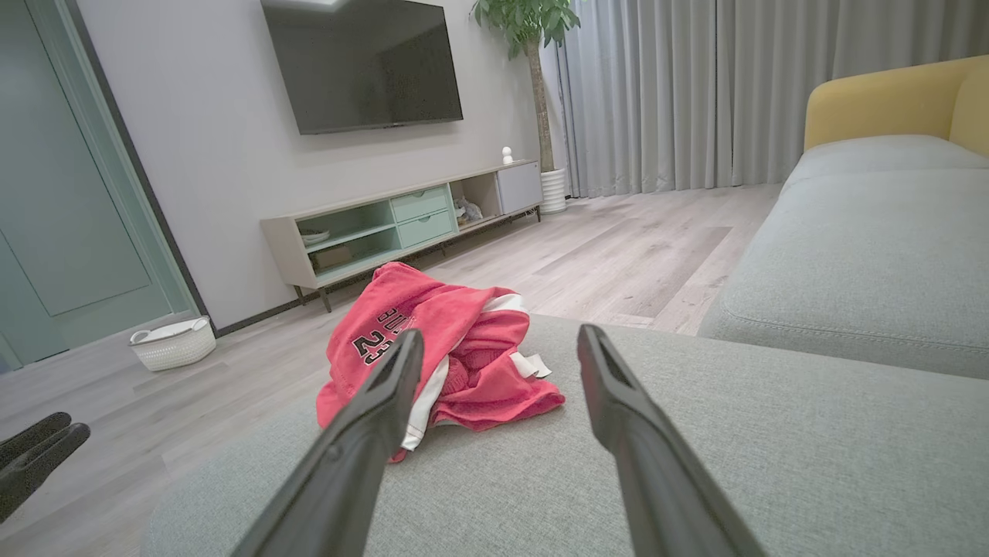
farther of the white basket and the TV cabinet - The TV cabinet.
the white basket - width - 0.2 meters.
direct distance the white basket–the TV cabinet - 1.2 meters.
